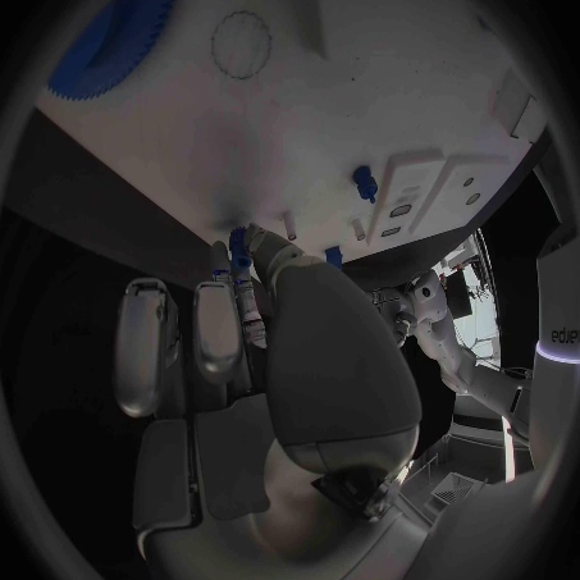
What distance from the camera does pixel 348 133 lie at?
3.25 inches

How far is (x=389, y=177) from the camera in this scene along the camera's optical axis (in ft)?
0.360

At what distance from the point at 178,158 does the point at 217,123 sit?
27 mm

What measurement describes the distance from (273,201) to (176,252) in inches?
4.32

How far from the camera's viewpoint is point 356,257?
26.0 cm

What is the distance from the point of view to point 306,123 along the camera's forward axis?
0.245 ft

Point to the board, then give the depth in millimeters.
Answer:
(298,126), 75 millimeters

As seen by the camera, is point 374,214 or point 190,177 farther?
point 374,214

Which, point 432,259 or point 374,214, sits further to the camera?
point 432,259

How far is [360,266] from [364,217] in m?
0.162

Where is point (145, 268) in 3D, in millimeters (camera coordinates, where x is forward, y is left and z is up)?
(153, 165, 20)

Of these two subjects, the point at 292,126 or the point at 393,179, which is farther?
the point at 393,179

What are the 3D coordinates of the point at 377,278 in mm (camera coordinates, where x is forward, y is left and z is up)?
(425, -231, 24)

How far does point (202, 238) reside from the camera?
0.137 m

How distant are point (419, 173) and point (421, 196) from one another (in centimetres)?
3.7

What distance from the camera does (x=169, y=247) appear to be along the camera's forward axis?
0.457 feet

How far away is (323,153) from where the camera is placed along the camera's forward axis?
0.093 metres

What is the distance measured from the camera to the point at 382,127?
3.08 inches
